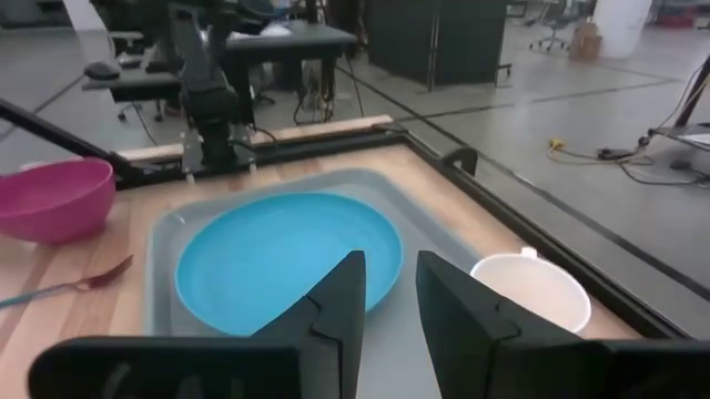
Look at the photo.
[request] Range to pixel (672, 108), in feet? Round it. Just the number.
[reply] 11
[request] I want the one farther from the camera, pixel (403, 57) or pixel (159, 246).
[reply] pixel (403, 57)
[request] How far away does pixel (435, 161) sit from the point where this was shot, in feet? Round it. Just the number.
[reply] 2
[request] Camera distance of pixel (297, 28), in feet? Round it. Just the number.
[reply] 4
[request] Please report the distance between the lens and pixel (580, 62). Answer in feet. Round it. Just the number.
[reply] 16
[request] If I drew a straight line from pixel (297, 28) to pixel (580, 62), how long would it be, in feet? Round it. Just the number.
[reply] 17
